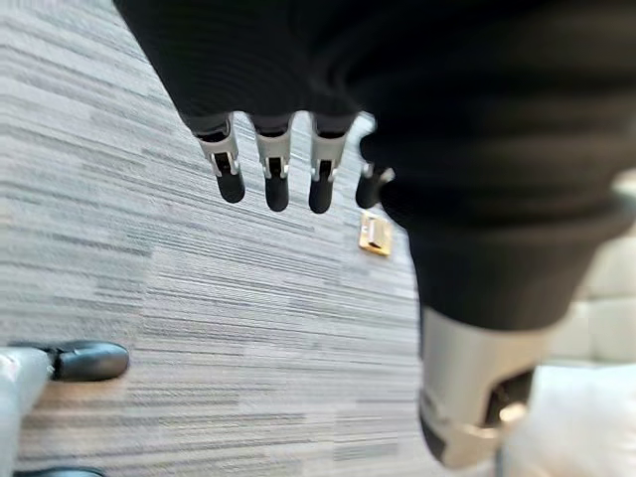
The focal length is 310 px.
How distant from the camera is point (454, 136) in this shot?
50 millimetres

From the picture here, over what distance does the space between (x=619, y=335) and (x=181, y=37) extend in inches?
51.84

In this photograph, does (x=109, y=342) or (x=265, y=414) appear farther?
(x=265, y=414)

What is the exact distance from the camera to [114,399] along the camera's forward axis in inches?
19.97

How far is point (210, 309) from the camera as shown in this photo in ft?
1.98

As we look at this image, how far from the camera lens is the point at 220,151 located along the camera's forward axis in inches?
5.59

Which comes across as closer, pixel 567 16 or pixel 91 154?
pixel 567 16

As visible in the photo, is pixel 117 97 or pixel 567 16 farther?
pixel 117 97

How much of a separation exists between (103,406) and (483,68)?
2.130ft

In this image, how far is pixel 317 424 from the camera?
694mm

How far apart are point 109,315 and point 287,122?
0.54m

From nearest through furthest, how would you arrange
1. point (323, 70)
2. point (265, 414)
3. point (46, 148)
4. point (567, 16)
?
point (567, 16)
point (323, 70)
point (46, 148)
point (265, 414)

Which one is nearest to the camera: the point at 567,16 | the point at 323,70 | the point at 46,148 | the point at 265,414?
the point at 567,16

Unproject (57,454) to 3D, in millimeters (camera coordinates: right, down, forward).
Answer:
(-403, 297, 461)

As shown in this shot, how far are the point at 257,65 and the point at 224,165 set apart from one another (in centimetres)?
8.9

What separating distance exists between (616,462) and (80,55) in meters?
1.53

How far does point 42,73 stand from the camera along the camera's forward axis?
513 millimetres

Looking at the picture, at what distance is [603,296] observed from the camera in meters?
1.00

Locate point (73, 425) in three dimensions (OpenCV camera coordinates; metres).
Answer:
(-0.388, 0.260, 0.476)

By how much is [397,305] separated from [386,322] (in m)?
0.06

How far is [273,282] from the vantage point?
2.229 ft

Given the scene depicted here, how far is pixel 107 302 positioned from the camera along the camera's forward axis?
518 mm

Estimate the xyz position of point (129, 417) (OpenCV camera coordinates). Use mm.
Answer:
(-323, 266, 515)
